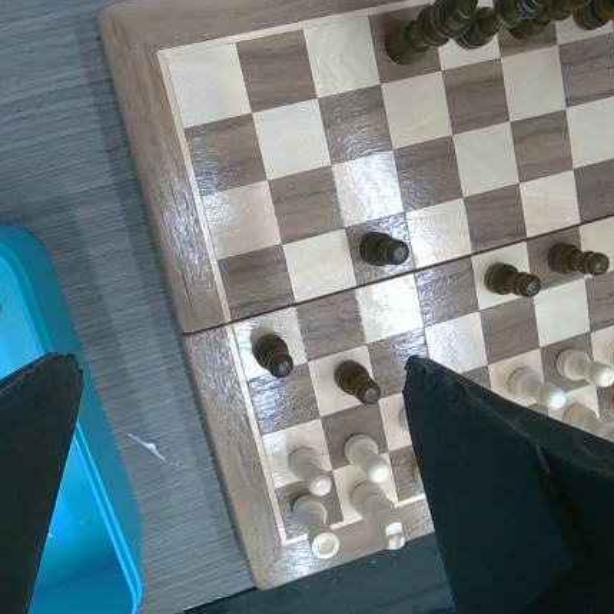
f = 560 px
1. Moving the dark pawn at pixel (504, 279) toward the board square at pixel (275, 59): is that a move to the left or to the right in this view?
Left.
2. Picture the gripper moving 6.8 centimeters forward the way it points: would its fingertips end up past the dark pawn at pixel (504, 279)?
No.
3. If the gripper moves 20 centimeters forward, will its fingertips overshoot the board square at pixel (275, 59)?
Yes.
